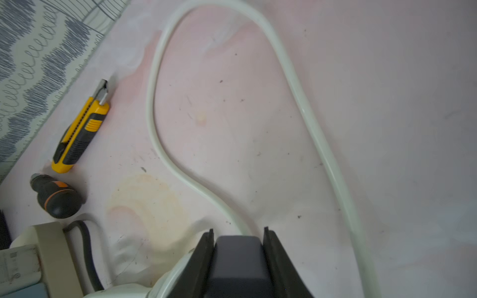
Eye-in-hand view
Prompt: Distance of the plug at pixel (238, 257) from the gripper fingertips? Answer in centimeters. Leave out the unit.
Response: 1.6

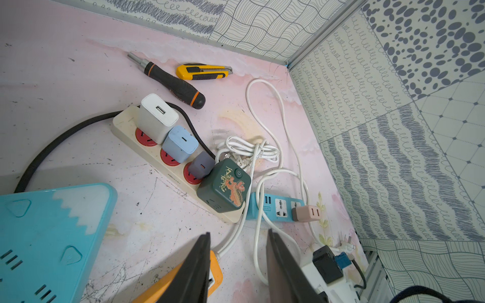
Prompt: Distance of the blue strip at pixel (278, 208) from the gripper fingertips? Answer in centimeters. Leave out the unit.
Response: 29.0

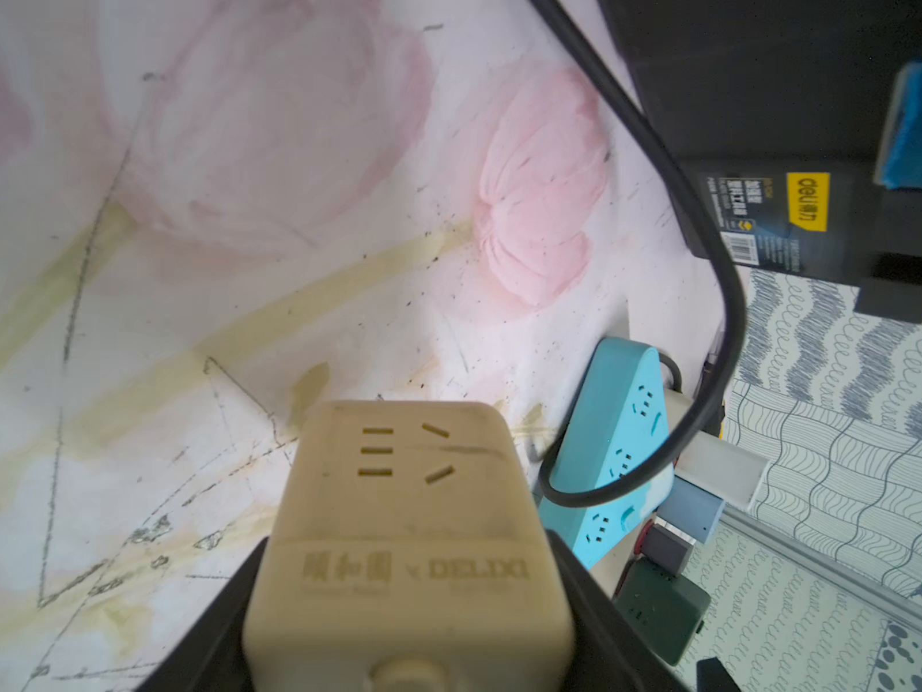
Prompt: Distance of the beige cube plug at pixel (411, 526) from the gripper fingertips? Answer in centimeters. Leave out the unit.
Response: 2.6

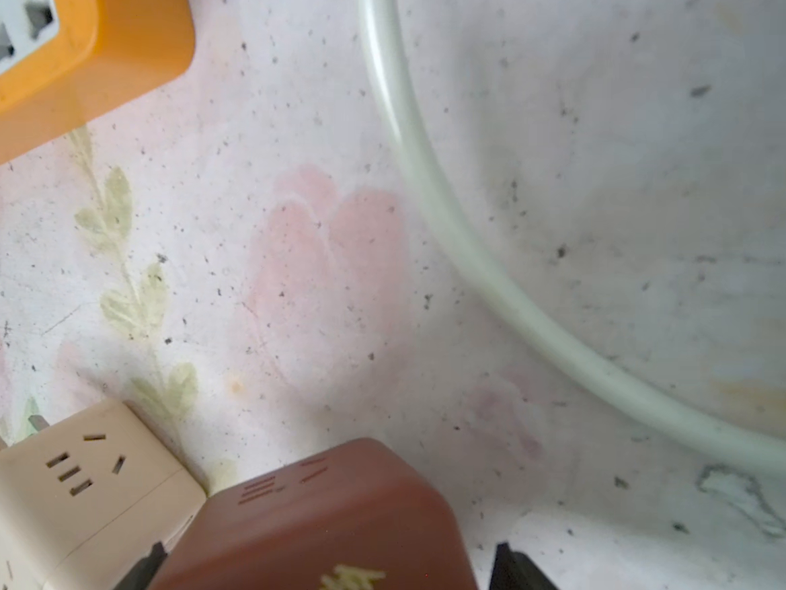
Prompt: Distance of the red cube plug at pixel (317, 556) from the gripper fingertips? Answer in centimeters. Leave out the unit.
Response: 3.4

